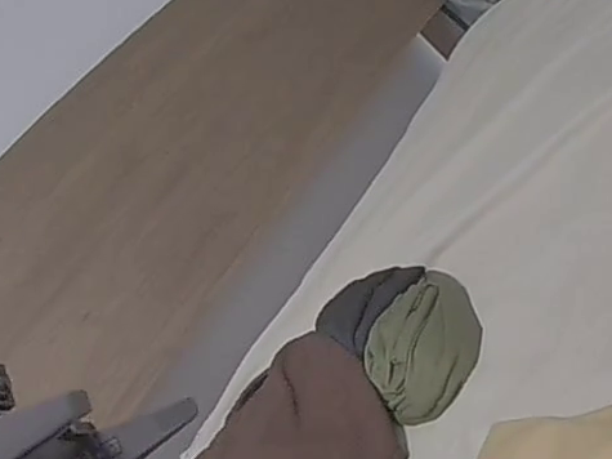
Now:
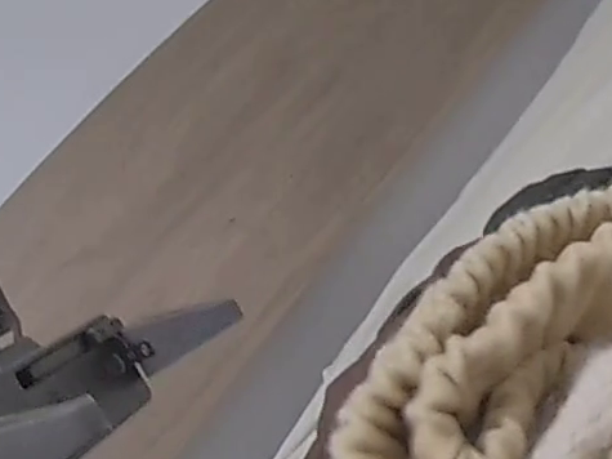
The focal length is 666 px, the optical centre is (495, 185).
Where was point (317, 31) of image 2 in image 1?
[163, 129]
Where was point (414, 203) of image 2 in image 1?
[259, 290]
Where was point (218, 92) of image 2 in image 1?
[69, 191]
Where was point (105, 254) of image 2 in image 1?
out of view
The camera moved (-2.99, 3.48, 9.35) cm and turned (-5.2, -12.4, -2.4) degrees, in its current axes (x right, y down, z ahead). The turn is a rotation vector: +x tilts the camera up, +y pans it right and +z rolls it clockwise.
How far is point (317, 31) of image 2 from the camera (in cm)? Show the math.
Match in image 1: (163, 129)
Lens distortion: too large to triangulate
Depth by eye ≈ 101.7 cm
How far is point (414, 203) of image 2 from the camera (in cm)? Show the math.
Match in image 1: (259, 290)
Lens distortion: too large to triangulate
Depth by eye ≈ 103.1 cm
